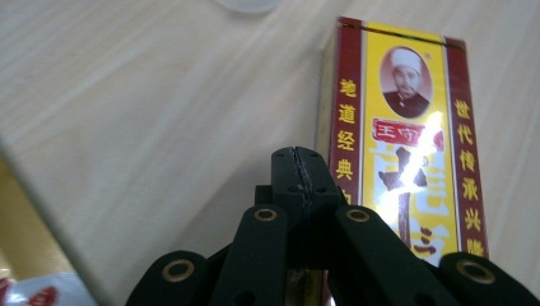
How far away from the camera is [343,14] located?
149 mm

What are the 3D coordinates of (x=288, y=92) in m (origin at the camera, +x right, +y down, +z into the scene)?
(0.009, -0.029, 0.130)

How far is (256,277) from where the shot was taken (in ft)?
0.167

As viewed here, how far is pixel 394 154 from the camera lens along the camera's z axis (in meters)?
0.107

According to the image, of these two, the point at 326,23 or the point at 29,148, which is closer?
the point at 29,148

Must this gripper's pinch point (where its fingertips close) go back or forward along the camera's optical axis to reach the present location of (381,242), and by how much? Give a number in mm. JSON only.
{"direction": "back", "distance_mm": 53}

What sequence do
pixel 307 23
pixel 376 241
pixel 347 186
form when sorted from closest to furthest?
1. pixel 376 241
2. pixel 347 186
3. pixel 307 23

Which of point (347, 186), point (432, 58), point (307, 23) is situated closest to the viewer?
point (347, 186)

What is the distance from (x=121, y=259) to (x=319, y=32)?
0.446 feet

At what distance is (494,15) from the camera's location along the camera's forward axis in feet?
0.534

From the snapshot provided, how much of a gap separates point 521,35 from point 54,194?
0.251 metres

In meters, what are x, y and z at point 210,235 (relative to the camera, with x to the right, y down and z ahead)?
(-0.023, 0.032, 0.108)

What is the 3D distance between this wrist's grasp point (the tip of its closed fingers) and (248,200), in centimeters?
2.2

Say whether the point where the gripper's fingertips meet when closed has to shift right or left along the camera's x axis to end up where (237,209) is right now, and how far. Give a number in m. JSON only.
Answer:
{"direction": "left", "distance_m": 0.023}

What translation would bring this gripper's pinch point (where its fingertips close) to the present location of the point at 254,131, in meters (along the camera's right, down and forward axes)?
(-0.017, -0.017, 0.009)

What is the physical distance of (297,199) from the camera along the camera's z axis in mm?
76

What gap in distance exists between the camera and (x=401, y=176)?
10.5 cm

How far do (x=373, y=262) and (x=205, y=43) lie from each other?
0.390ft

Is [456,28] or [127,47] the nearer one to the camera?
[127,47]

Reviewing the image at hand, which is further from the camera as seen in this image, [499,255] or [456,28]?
[456,28]

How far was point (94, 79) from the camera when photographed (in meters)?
0.120

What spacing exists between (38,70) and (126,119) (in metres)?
0.044

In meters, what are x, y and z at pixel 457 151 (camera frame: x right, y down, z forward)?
(0.075, -0.001, 0.110)

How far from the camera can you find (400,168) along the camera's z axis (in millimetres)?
105

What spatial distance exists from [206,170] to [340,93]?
6.3 cm

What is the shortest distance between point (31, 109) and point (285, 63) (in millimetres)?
111

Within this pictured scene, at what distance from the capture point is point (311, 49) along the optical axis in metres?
0.139
